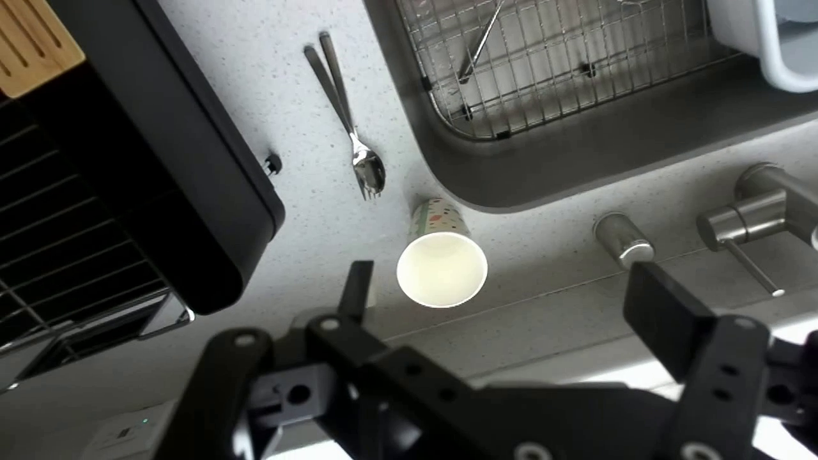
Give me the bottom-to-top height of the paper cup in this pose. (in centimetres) 10.9 centimetres.
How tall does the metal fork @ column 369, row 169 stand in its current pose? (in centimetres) 2.8 centimetres.
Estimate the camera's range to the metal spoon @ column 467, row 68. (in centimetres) 69.4 centimetres.
